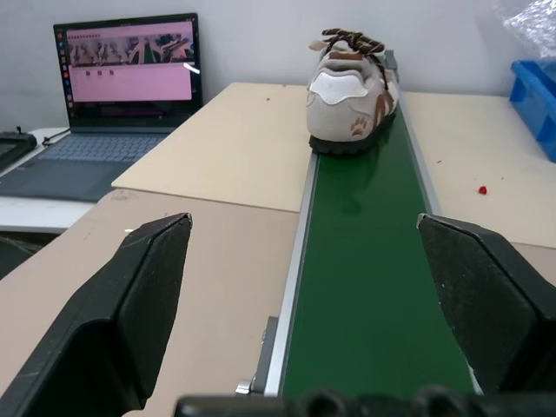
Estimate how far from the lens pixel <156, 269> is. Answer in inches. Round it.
3 inches.
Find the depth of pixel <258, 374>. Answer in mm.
147 millimetres.
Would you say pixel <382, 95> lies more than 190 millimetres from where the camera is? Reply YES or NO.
YES.
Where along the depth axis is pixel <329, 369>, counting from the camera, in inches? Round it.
6 inches.
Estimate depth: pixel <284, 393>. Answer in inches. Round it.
5 inches.
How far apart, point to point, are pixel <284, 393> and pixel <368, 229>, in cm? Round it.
12 centimetres.
